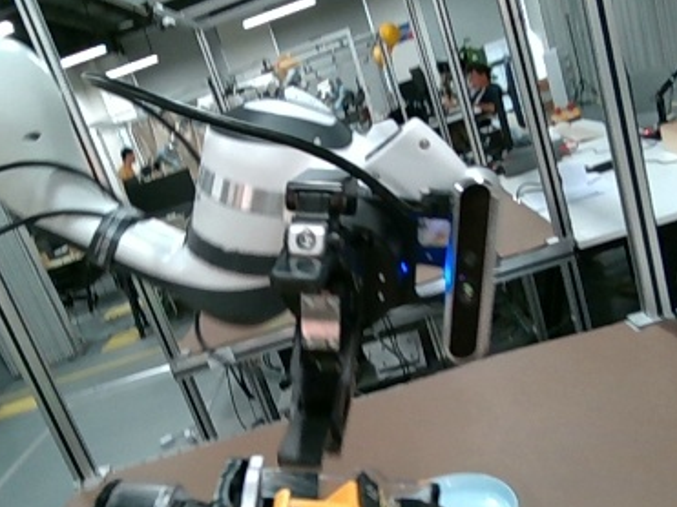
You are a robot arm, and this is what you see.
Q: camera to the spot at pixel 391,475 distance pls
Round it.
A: Around 106 cm
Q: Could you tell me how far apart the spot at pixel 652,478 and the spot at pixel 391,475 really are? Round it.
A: Around 37 cm
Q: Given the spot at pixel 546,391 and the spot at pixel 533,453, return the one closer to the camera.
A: The spot at pixel 533,453
